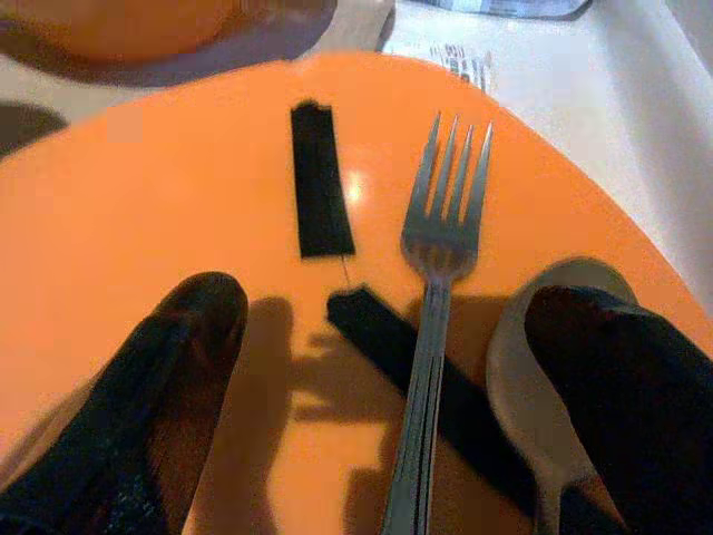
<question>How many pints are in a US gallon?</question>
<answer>There are 8 pints in a US gallon.</answer>
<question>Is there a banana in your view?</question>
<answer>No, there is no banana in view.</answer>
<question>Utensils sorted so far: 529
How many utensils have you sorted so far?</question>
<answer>I have sorted 529 utensils so far.</answer>
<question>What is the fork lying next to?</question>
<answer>The fork is lying next to a spoon.</answer>
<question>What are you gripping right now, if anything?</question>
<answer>Nothing is clearly gripped.</answer>
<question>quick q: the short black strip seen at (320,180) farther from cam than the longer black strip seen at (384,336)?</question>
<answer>yes</answer>
